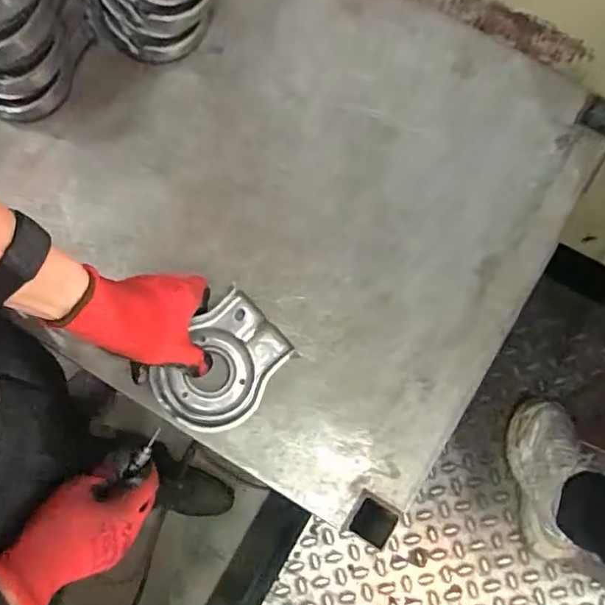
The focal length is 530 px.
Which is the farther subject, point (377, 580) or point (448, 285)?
point (377, 580)

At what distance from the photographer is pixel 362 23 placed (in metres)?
0.598

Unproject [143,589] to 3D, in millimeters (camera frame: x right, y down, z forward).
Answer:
(-339, 618, 1036)

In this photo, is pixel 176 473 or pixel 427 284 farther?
pixel 176 473

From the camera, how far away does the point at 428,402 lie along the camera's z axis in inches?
19.99

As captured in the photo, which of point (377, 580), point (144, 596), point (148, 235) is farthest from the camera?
point (144, 596)

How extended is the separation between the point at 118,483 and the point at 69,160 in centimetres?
32.0

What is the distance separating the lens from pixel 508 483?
94.3 centimetres

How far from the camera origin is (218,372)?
48.8cm

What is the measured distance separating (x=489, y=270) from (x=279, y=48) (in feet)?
1.002

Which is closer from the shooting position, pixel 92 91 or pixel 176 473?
pixel 92 91

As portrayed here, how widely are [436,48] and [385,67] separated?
0.057 m

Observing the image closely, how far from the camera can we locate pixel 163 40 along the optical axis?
53.3cm

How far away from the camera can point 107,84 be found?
1.783ft

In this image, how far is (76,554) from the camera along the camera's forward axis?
1.176 ft

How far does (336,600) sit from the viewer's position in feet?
2.802

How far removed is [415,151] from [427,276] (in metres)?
0.131

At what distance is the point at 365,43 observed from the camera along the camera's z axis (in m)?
0.592

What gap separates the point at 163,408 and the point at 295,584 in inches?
22.04

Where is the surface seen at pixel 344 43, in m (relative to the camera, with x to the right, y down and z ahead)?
(0.036, -0.257, 0.587)

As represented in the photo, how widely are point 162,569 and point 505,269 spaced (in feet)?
3.122

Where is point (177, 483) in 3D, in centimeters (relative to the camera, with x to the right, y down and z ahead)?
(-28.0, 40.4, 111.1)

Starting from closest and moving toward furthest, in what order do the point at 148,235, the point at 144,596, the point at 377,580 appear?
the point at 148,235, the point at 377,580, the point at 144,596
